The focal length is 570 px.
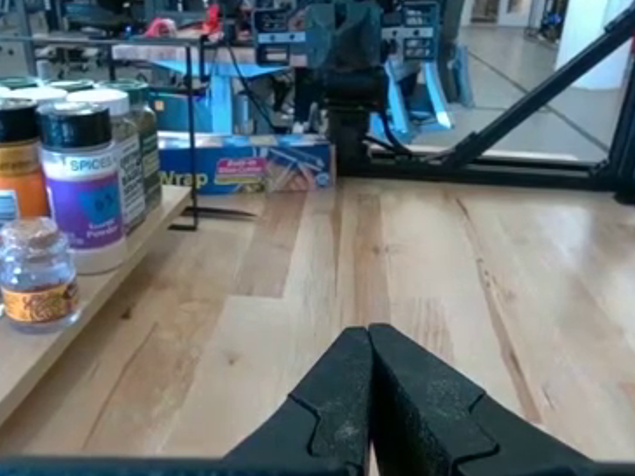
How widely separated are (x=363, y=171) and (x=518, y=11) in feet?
11.536

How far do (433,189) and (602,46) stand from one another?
25.2 centimetres

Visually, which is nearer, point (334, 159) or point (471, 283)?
point (471, 283)

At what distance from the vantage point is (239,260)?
52.0 cm

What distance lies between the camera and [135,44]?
81.96 inches

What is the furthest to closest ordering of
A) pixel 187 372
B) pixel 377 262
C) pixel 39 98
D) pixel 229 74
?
pixel 229 74, pixel 377 262, pixel 39 98, pixel 187 372

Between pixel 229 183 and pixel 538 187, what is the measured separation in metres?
0.398

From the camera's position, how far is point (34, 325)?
32.5 cm

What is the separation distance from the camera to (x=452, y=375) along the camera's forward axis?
0.262ft

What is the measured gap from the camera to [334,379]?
0.258 ft

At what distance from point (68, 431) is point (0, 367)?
5.3 cm

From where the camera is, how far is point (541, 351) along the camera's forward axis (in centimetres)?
40.6

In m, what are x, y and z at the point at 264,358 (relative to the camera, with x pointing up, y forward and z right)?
(-0.083, 0.388, -0.037)

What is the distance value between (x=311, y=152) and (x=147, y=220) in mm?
256

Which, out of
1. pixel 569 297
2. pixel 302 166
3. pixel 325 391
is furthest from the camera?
pixel 302 166

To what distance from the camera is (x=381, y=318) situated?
43.8 cm

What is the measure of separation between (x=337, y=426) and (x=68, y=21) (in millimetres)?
4154

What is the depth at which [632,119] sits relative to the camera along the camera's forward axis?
68.7 cm

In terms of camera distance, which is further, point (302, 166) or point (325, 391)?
point (302, 166)

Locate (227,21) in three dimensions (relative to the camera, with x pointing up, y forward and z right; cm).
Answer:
(82.8, 218.3, -34.5)

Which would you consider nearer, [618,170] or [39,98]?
[39,98]

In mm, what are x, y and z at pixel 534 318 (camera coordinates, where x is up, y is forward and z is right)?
(-64, 446, 172)

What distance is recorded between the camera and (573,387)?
0.368m
